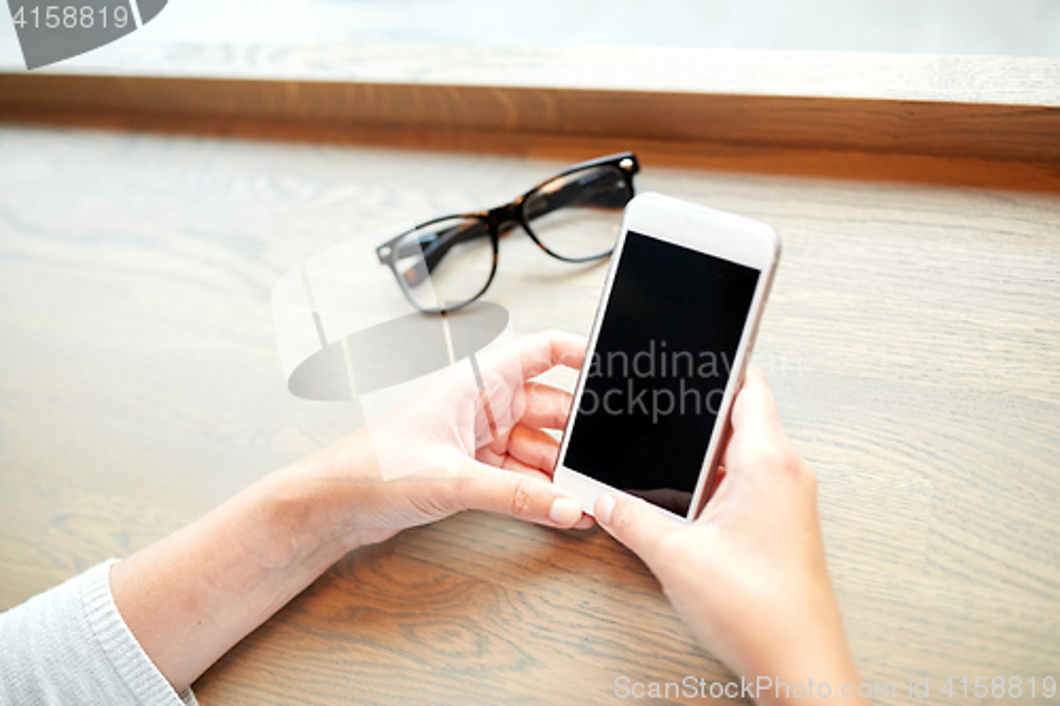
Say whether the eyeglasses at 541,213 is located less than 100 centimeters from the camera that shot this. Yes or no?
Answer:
yes
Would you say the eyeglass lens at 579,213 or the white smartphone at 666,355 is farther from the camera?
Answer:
the eyeglass lens
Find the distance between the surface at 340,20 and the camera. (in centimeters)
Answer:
about 51.7 centimeters
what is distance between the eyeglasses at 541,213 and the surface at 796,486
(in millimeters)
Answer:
about 201 millimeters
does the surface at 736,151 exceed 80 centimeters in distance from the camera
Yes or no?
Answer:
no
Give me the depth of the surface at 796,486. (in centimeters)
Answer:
about 28.4 centimeters
